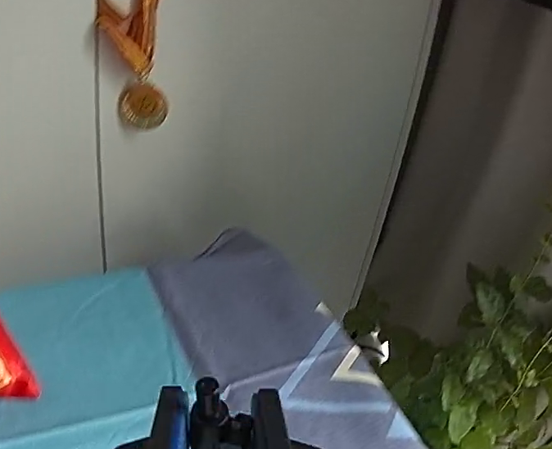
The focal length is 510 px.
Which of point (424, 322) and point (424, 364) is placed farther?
point (424, 322)

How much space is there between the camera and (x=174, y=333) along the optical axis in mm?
445

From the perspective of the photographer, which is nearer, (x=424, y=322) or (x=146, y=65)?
(x=146, y=65)

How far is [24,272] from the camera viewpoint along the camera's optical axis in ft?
2.18

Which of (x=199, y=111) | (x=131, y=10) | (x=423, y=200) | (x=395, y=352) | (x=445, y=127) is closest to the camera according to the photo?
(x=131, y=10)

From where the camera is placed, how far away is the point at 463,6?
2.522ft

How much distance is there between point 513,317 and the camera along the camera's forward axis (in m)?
0.58

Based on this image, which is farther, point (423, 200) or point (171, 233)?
point (423, 200)

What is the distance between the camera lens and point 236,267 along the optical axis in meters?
0.54

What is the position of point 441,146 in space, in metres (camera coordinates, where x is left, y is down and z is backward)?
(-0.303, -0.147, -0.882)

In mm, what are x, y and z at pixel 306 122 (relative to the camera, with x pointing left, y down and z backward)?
(-48, -157, -763)

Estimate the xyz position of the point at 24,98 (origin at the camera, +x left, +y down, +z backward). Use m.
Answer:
(0.296, -0.158, -0.536)

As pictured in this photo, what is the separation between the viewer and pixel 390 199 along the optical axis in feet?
3.24

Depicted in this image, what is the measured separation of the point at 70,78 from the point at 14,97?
0.07 metres

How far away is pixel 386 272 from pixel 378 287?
0.04 metres

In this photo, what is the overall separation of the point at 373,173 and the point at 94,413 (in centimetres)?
66.6

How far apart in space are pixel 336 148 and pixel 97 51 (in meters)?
0.42

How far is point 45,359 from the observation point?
390mm

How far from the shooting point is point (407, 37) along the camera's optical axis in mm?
758

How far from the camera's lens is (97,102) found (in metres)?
0.59

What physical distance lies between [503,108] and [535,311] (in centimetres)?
33.5

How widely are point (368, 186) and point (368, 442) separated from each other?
588 mm

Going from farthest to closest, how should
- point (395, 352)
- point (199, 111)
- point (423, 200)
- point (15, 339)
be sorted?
point (423, 200) > point (395, 352) > point (199, 111) > point (15, 339)
